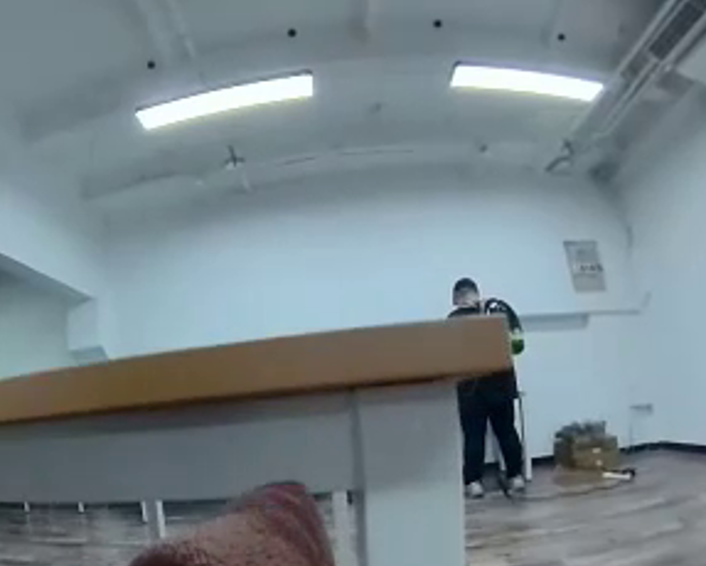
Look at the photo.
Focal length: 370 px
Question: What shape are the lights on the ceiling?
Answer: The ceiling lights are long rectangles.

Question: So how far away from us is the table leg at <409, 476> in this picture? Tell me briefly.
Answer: I'd estimate 0.16 m.

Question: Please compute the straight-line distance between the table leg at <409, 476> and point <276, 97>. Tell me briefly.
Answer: Around 2.79 m.

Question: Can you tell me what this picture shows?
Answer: A person in dark clothes stands near the far wall of a mostly empty white room, seen from beside a table with a brown top.

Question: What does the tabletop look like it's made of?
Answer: Wood or a wood-look board.

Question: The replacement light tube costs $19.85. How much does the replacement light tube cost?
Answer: The replacement light tube costs $19.85.

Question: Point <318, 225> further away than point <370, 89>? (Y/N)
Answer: Y.

